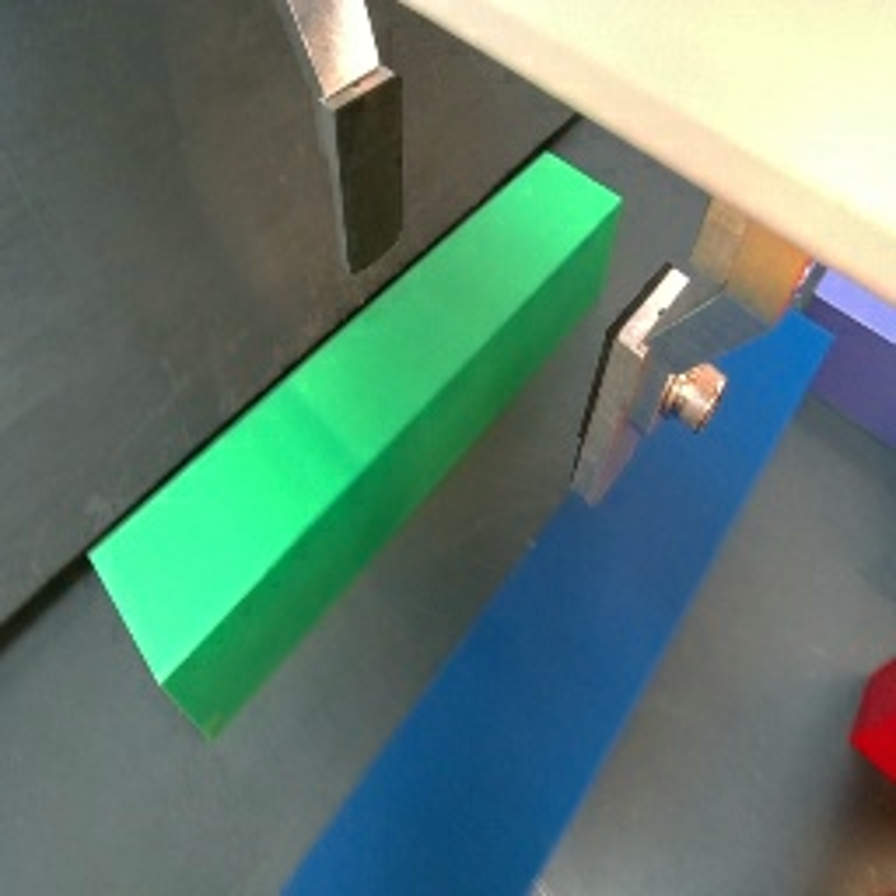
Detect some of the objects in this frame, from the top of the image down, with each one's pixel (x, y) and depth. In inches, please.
1. purple block: [855, 379]; 7.9 in
2. green rectangular block: [218, 572]; 5.5 in
3. blue rectangular block: [484, 778]; 4.6 in

